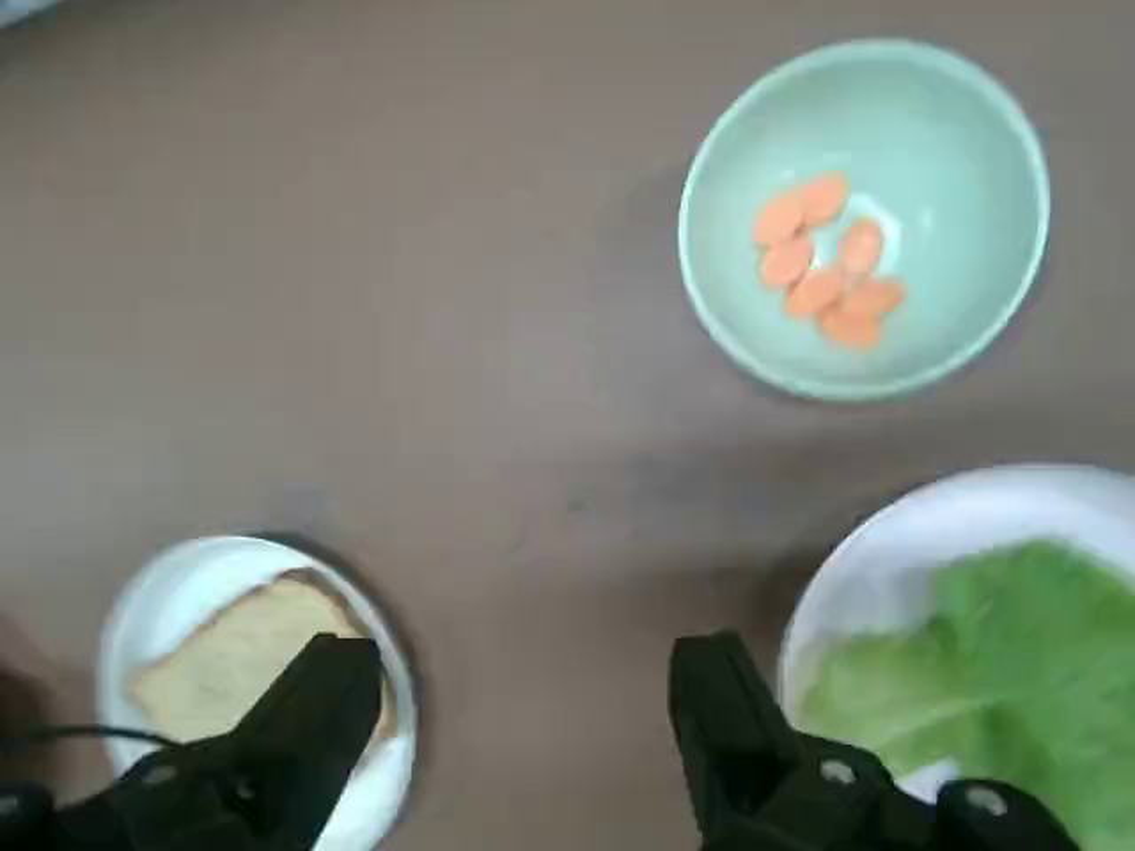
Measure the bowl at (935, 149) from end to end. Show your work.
Real size ≈ 12.5 cm
Edges: (680, 220), (1048, 220)
Size in pixels = 1048 − 680 = 368 px
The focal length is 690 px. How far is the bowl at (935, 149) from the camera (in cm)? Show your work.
Distance = focal length × real size / size in pixels = 690 × 12.5 / 368 = 23.4 cm
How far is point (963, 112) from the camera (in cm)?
24.6
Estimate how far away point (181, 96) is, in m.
0.364
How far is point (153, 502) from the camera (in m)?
0.385
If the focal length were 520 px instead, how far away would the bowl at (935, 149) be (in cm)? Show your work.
Distance = focal length × real size / size in pixels = 520 × 12.5 / 368 = 17.7 cm
